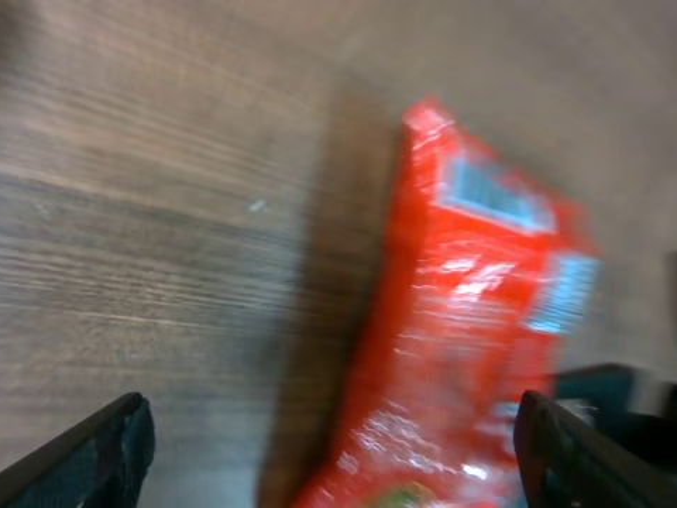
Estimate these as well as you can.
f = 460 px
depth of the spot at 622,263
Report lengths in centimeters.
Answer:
25.6
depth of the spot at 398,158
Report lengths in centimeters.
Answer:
15.8
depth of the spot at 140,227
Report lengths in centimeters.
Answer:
11.6
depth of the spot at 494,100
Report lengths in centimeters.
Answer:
17.9
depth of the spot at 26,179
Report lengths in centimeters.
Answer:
10.1
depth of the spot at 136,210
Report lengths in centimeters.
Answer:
11.5
